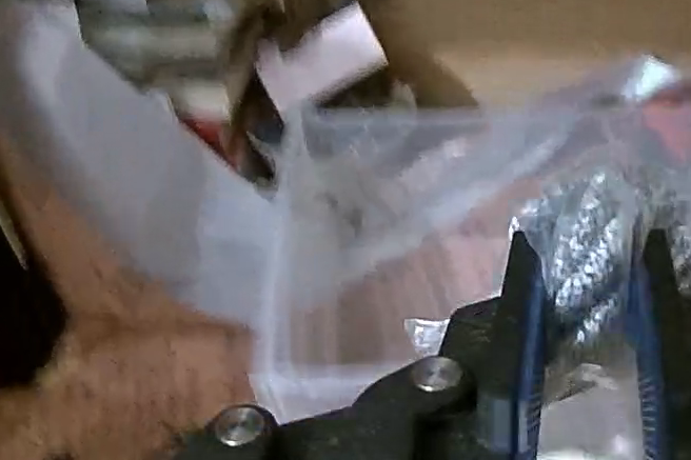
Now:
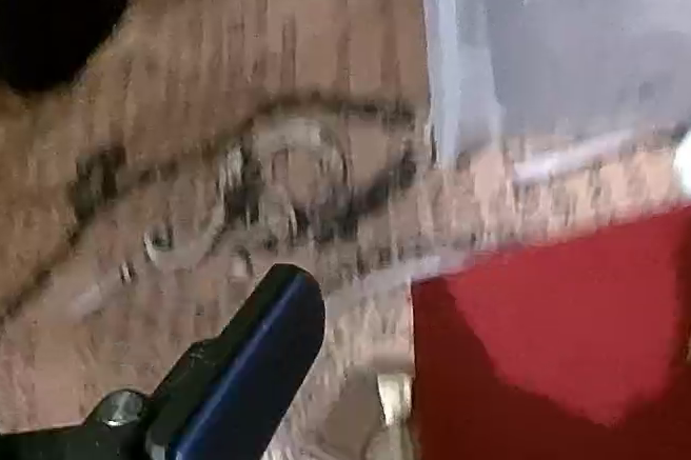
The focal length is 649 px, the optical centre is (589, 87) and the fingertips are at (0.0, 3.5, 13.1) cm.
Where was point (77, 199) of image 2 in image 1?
out of view
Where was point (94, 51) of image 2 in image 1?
[41, 368]
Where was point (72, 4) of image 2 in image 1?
[21, 330]
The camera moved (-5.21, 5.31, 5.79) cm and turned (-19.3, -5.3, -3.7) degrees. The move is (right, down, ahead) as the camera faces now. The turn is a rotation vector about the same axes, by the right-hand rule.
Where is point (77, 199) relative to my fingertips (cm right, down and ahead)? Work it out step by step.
Same point in image 1: out of view, so can't triangulate
Depth by eye ≈ 15.1 cm
Right of the camera ≈ -15.8 cm
Down from the camera ≈ 3.5 cm
From the fingertips = (right, down, depth) - fingertips = (-15.8, 3.5, 15.1) - (0.0, 3.5, 13.1) = (-15.8, 0.0, 2.0) cm
If I closed now, would that point be between the fingertips? no
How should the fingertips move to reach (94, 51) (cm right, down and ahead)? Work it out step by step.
Same point in image 1: (41, 368)
Lens distortion: too large to triangulate
Depth by eye ≈ 19.5 cm
Right of the camera ≈ -19.0 cm
Down from the camera ≈ -1.4 cm
From the fingertips = (right, down, depth) - fingertips = (-19.0, -1.4, 19.5) - (0.0, 3.5, 13.1) = (-19.0, -4.9, 6.4) cm
If I closed now, would that point be between the fingertips? no
